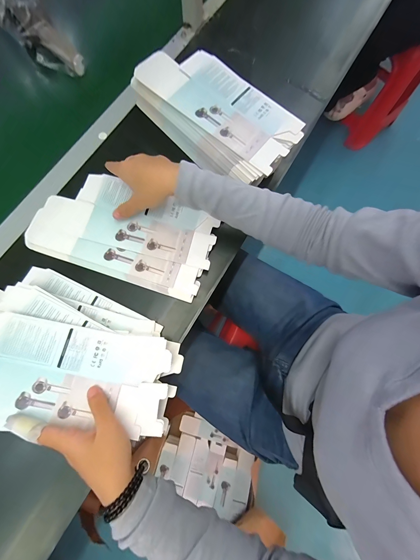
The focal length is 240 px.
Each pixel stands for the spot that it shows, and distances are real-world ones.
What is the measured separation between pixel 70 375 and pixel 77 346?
0.035m

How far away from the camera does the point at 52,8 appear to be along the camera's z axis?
1.119 metres

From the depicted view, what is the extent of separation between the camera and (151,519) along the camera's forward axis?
24.2 centimetres

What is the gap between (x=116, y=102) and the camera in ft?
1.404

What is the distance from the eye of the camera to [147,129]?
0.444 metres

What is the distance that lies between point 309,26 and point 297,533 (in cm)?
169.9

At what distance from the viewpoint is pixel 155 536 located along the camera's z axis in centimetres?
23.6

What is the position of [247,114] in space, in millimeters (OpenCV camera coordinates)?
(59, -259, 376)

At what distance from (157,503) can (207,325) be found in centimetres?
74.2

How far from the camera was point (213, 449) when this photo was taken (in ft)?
3.011

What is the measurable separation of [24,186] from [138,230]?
1.931ft

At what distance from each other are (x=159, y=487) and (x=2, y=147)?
34.77 inches

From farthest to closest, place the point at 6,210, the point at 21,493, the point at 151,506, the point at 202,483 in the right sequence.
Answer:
the point at 202,483, the point at 6,210, the point at 21,493, the point at 151,506

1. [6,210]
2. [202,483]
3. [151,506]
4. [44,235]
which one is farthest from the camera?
[202,483]

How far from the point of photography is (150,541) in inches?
9.19

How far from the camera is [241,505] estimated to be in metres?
0.867

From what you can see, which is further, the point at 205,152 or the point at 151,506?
the point at 205,152

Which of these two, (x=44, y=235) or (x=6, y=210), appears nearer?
(x=44, y=235)

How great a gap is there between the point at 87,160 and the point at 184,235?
0.756 ft

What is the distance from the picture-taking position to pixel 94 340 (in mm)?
313

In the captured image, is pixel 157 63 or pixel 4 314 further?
pixel 157 63

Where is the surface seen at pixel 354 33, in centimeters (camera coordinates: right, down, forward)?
(47.1, -80.1, 78.1)

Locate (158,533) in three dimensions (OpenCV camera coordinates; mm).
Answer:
(-51, 253, 239)
